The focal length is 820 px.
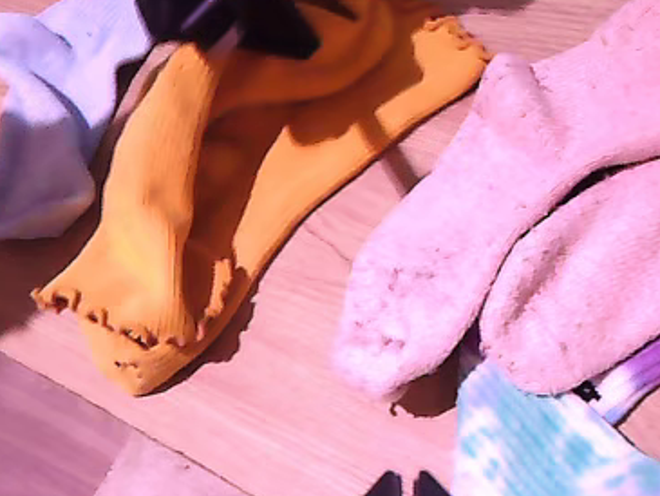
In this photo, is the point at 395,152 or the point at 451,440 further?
the point at 395,152

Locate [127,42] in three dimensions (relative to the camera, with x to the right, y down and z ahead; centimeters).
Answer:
(-10.4, -10.5, 44.7)

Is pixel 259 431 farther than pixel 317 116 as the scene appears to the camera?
No

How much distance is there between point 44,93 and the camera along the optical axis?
42.6 centimetres

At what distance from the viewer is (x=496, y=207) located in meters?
0.32

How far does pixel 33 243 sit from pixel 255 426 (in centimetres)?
15.8

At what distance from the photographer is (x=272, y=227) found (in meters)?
0.36

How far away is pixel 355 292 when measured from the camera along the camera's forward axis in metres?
0.33

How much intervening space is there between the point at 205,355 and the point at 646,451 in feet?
0.59

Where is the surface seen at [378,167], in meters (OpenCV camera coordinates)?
(0.022, -0.036, 0.367)

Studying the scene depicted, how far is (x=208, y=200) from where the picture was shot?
0.37 metres

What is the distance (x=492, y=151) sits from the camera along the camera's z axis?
1.110ft

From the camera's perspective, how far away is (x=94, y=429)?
4.365 feet

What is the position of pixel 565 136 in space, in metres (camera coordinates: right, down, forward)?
(0.093, -0.044, 0.325)

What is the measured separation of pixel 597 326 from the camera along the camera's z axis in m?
0.27

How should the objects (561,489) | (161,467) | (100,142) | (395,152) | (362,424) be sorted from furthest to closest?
1. (161,467)
2. (100,142)
3. (395,152)
4. (362,424)
5. (561,489)

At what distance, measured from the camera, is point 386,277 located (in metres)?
0.32

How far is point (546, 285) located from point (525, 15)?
0.16m

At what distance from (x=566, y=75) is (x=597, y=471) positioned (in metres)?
0.17

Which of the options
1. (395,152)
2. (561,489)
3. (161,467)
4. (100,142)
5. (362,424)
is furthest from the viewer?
(161,467)

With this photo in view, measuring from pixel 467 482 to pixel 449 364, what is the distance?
0.05 metres

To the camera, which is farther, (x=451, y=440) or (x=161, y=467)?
(x=161, y=467)

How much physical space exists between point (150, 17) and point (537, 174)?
6.08 inches
